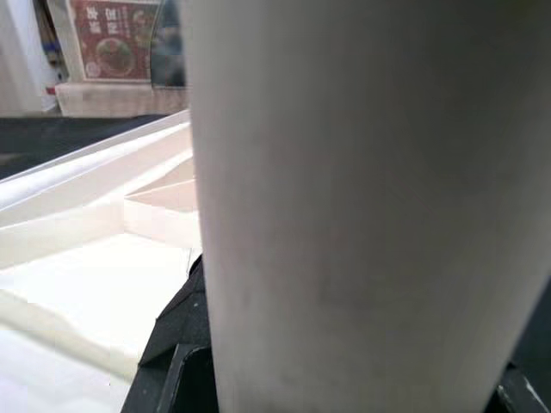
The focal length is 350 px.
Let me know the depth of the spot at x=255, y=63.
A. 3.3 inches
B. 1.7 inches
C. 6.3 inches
B

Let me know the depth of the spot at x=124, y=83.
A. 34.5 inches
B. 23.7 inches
A

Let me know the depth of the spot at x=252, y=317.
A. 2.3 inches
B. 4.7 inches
A

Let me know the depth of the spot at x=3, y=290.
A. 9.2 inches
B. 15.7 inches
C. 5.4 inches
A

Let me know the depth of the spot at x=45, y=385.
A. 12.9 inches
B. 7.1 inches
B

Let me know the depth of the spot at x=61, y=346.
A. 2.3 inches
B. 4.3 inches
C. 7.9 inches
C

